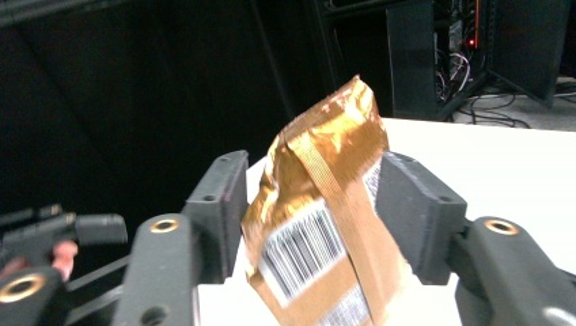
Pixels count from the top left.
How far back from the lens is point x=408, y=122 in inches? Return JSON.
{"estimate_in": 19.0}
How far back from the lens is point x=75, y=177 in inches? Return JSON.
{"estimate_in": 35.1}
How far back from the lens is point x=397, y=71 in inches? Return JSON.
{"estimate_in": 52.7}
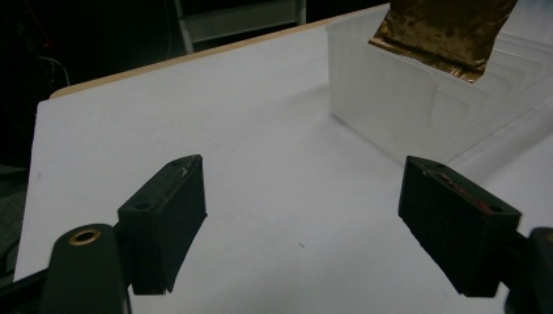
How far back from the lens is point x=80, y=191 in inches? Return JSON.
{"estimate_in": 9.8}
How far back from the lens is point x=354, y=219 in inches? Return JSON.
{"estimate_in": 8.4}
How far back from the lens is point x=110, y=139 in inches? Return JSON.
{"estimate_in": 12.0}
